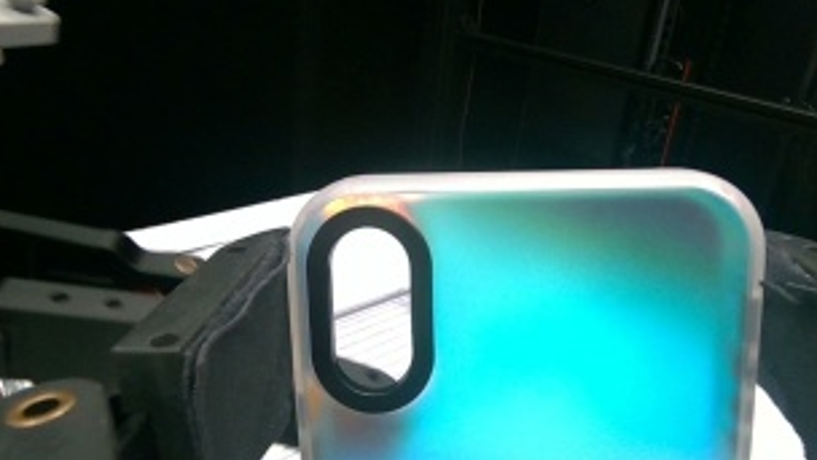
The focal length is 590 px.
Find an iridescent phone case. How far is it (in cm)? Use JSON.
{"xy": [554, 434], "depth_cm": 8.1}
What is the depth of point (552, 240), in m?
0.077
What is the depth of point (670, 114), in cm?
184.0
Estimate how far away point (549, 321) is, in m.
0.078
